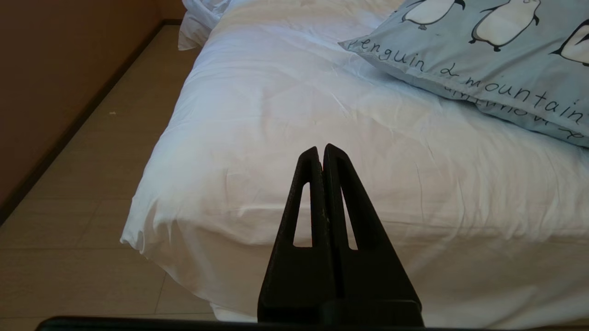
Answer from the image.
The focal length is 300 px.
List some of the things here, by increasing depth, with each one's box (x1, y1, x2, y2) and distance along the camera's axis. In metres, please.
white bed: [121, 0, 589, 328], 0.376 m
blue penguin pillow: [340, 0, 589, 147], 0.429 m

